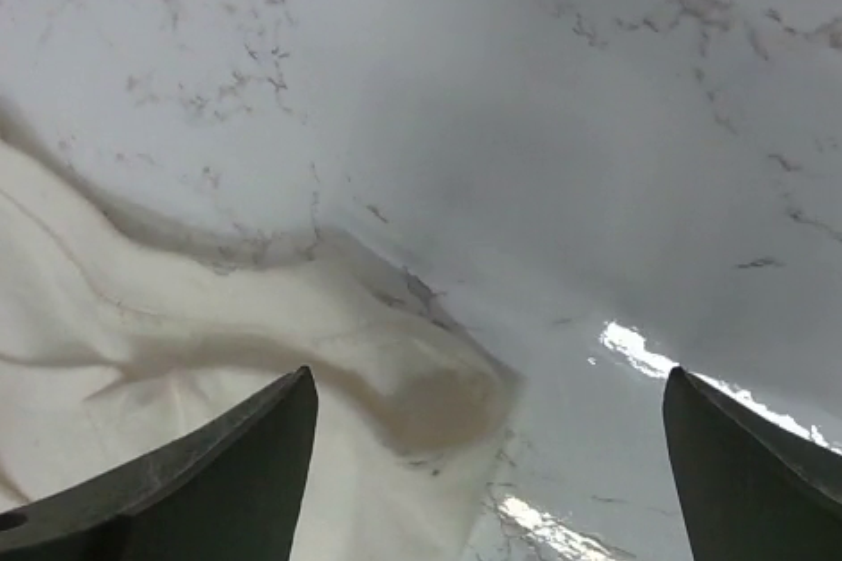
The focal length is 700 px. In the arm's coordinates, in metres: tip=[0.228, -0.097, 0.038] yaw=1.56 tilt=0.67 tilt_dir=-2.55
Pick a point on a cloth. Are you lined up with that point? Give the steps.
Cloth: pixel (84, 347)
Where the gripper would land if lowered straight down: (534, 343)
Offset right in the image ≈ -0.166 m
Offset up in the image ≈ -0.028 m
Image right, in the arm's axes = (cos(yaw), sin(yaw)) = (cos(1.56), sin(1.56)) = (0.011, 1.000)
Image up, in the arm's axes = (-sin(yaw), cos(yaw)) = (-1.000, 0.011)
Move = offset right × image right + offset up × image up = -0.166 × (0.011, 1.000) + (-0.028) × (-1.000, 0.011) = (0.026, -0.166) m
Target = tip + move = (0.228, -0.097) + (0.026, -0.166) = (0.254, -0.263) m
Distance to move = √(0.026² + (-0.166)²) = 0.168 m
Lined up (within 0.02 m)? 0.168 ≥ 0.02, so no
